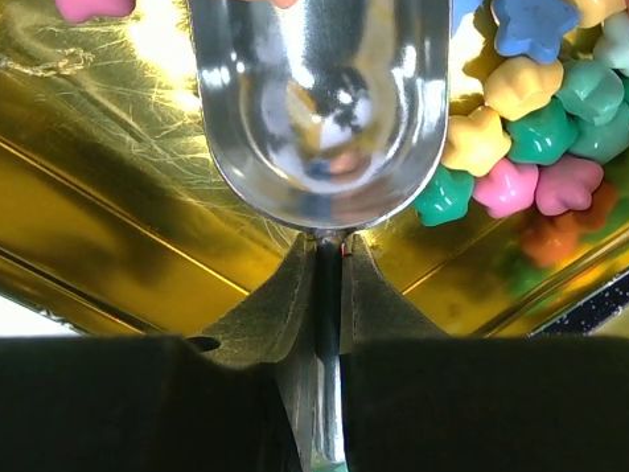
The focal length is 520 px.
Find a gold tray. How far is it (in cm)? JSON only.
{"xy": [79, 200], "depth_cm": 15.6}
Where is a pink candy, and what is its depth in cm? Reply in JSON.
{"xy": [505, 191], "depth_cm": 17.2}
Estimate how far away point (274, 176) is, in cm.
13.2
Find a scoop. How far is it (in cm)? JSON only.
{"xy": [323, 91], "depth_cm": 13.1}
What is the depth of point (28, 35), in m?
0.13
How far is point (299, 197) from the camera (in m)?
0.13
